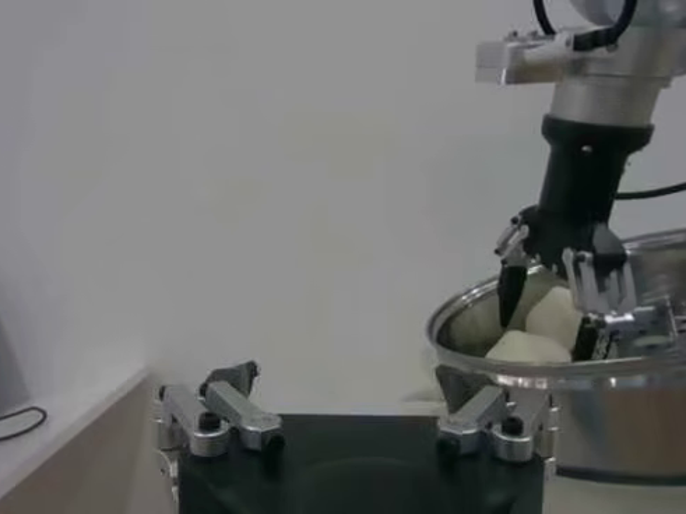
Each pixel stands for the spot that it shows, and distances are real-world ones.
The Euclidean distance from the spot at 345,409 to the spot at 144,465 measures 35.5 centimeters.
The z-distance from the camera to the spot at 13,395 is 72.4 centimeters.
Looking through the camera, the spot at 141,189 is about 68.7 centimeters away.
